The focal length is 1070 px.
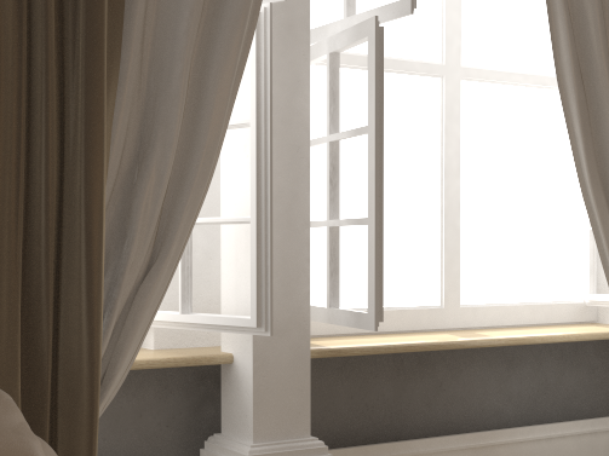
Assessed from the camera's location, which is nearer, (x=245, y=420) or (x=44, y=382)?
(x=44, y=382)

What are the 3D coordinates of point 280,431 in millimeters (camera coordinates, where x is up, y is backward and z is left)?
(-607, -3180, 72)

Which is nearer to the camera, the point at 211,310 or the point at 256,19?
the point at 256,19

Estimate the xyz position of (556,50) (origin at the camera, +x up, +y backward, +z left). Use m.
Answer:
(0.54, -3.32, -0.77)

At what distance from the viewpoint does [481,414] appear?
407cm

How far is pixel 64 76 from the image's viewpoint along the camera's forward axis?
2.44m

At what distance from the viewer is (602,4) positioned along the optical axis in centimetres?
345

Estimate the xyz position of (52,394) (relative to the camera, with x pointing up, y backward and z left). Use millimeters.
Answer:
(-380, -2422, 573)

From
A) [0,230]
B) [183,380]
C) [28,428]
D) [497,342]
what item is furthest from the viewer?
[497,342]

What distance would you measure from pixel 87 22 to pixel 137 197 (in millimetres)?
422

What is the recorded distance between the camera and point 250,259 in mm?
3153

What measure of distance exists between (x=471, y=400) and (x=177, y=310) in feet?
4.20

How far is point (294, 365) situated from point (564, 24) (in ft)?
4.33

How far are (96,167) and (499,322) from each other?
2305 mm

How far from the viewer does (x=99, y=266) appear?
2.39 m

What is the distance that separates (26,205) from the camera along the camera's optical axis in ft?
7.87

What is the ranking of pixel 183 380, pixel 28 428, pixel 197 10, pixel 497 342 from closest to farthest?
pixel 28 428
pixel 197 10
pixel 183 380
pixel 497 342

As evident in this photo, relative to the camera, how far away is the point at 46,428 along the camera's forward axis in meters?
2.39

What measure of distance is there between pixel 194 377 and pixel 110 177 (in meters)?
1.10

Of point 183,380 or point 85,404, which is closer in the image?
point 85,404

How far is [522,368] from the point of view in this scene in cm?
419

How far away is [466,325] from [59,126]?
2.20 m

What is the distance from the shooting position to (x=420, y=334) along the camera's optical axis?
3.96m
